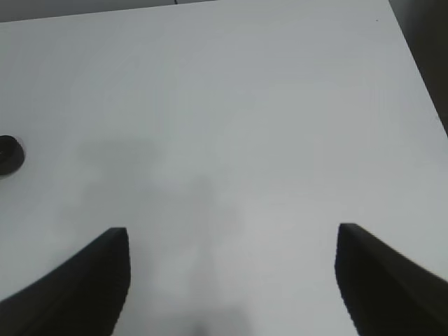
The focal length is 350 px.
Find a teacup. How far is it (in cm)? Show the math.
Position in the image: (8, 154)
Edge pixels: (12, 136), (12, 172)
Size in pixels = 172 - 136 = 36 px
Real size ≈ 4.5 cm
Distance = focal length · real size / size in pixels = 350 · 4.5 / 36 = 43.8 cm
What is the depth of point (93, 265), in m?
0.09
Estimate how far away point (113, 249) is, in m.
0.10
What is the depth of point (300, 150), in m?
0.43
